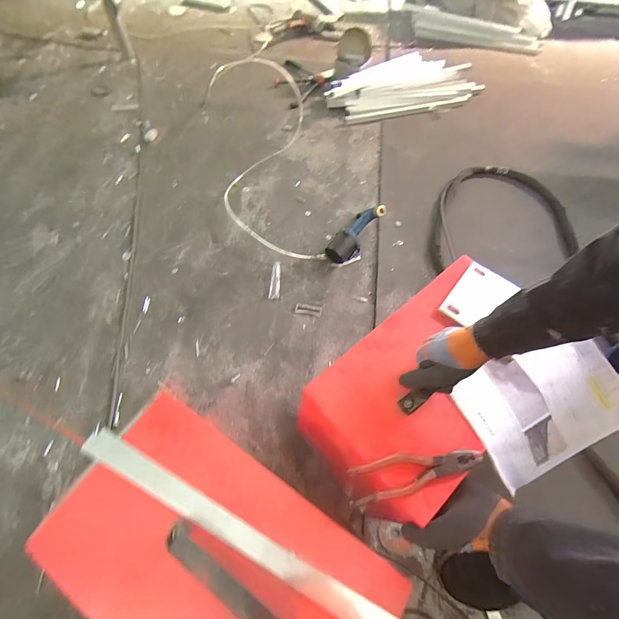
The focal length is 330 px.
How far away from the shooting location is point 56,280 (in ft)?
3.51

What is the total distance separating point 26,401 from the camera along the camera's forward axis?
32.74 inches

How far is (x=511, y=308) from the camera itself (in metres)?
0.40

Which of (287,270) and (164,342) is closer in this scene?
(164,342)

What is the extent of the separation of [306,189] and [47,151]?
1046 millimetres

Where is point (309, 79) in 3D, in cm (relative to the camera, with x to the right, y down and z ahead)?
(0.1, -123.0, 176.6)

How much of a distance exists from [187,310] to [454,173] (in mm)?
1294

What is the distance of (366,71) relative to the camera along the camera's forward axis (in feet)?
5.33

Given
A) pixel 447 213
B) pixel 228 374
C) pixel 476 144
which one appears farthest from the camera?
pixel 476 144

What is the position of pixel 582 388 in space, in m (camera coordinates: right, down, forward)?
(0.470, 0.136, 0.568)

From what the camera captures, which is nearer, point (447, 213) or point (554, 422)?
point (554, 422)

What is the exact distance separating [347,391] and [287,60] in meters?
2.21

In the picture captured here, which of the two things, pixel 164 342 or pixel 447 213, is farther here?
pixel 447 213

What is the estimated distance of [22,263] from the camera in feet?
3.68

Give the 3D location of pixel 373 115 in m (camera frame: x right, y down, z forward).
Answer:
(0.306, -0.934, 1.591)

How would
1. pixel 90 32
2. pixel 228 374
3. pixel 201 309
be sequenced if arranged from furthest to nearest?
pixel 90 32
pixel 201 309
pixel 228 374

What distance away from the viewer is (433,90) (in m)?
1.68

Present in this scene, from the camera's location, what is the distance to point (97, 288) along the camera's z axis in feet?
3.43

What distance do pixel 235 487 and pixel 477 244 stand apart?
1111 mm

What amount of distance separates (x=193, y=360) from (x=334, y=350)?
40.0 cm

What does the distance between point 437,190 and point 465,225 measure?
0.955 ft

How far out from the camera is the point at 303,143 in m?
1.47

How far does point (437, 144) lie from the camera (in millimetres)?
1574
